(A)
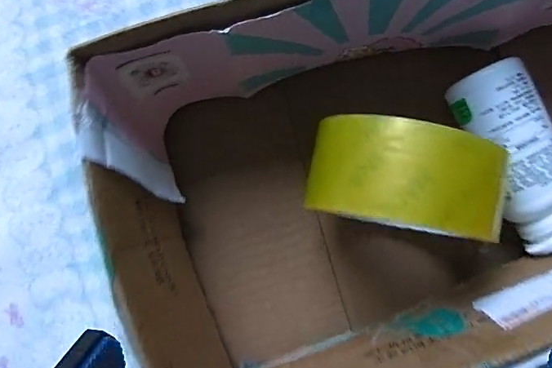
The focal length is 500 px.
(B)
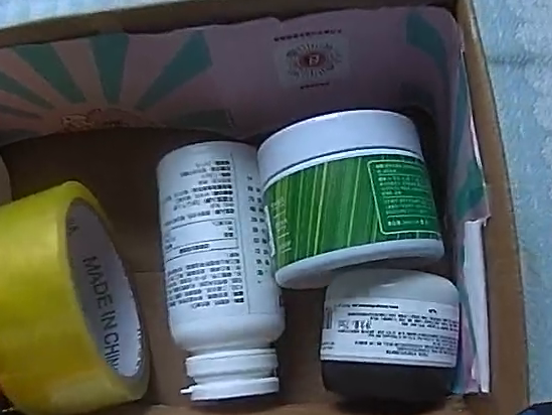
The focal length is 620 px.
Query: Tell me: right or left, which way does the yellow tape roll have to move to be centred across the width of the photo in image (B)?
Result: right
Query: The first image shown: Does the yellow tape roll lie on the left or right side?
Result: right
